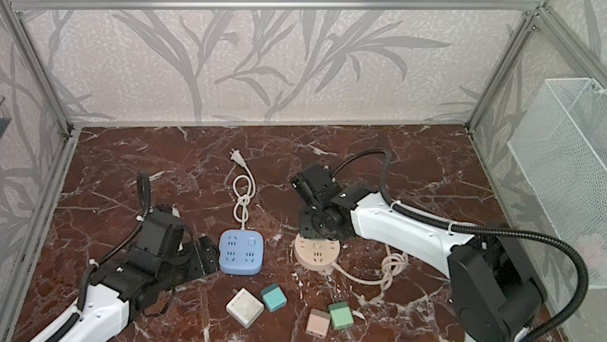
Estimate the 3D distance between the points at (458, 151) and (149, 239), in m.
0.920
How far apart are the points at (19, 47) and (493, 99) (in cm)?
123.6
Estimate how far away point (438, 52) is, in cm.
111.2
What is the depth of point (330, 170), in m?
0.870
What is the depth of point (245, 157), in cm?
115.4
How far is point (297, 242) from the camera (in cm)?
96.6
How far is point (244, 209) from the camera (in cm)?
104.6
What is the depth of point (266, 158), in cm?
117.4
